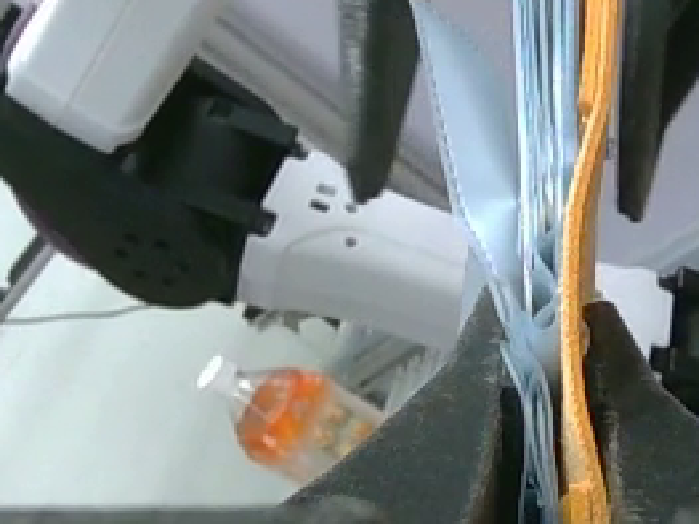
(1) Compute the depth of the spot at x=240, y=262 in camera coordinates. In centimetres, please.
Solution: 48 cm
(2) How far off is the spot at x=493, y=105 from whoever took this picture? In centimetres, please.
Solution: 13 cm
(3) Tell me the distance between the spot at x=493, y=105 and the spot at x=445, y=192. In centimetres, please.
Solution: 72 cm
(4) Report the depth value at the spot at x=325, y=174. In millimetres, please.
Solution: 490 mm
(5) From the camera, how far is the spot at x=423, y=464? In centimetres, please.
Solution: 9 cm
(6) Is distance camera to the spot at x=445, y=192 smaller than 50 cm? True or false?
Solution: false
